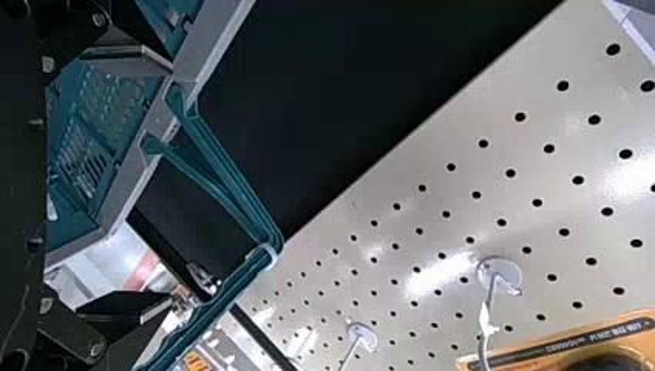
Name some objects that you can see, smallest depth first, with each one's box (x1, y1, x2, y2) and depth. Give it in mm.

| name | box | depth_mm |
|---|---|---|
| white pegboard panel | [239, 0, 655, 371] | 229 |
| white metal display hook | [477, 258, 522, 371] | 270 |
| white metal display hook | [337, 322, 378, 371] | 370 |

